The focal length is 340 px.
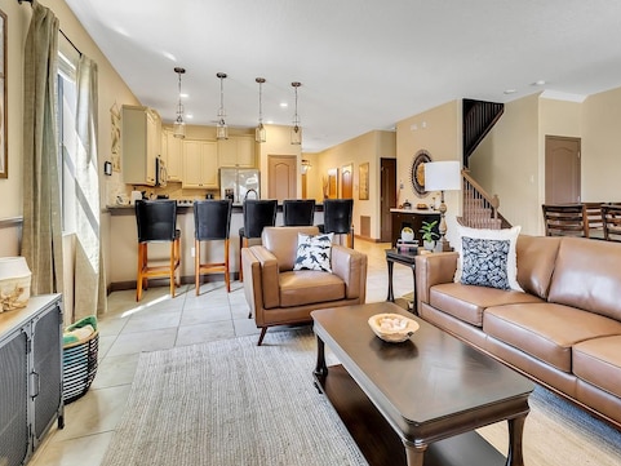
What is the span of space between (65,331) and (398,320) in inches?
83.1

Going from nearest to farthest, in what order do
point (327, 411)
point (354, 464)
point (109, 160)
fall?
point (354, 464) < point (327, 411) < point (109, 160)

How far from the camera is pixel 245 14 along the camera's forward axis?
9.70 feet

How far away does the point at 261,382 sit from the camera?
223cm

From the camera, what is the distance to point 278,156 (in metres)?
7.76

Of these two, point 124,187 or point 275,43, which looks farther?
point 124,187

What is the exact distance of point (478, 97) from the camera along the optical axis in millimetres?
5375

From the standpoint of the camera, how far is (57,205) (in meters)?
2.45

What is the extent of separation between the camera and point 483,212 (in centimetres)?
566

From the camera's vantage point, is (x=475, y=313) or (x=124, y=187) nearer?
(x=475, y=313)

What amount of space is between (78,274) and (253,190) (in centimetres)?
470

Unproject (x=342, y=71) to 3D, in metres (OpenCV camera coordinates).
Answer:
(0.45, -2.15, 4.27)

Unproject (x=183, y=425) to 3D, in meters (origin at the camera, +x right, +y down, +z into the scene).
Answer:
(-0.63, 0.96, 1.86)

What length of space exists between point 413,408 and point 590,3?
3598 mm

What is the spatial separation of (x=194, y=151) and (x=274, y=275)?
231 inches

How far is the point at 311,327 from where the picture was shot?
121 inches

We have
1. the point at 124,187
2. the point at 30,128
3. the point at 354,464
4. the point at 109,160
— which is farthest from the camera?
the point at 124,187

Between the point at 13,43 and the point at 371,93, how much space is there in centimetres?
427

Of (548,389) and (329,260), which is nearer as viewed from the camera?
(548,389)

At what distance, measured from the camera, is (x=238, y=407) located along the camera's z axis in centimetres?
199

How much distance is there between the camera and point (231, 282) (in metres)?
4.75

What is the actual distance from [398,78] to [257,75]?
1944mm

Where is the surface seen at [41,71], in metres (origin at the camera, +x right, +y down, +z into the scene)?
(-1.72, -1.05, 2.25)
